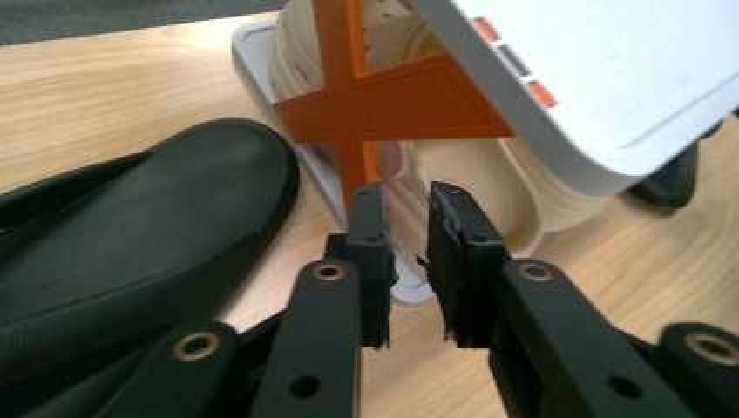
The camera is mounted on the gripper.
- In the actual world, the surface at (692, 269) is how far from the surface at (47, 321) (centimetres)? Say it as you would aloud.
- forty-six centimetres
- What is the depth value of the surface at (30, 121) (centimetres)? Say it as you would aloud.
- twenty-four centimetres
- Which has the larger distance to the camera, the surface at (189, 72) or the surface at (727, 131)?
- the surface at (727, 131)
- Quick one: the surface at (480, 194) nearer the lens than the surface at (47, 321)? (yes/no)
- no
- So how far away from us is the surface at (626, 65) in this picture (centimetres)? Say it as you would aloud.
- fourteen centimetres
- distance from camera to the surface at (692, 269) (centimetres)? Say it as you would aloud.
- thirty-four centimetres
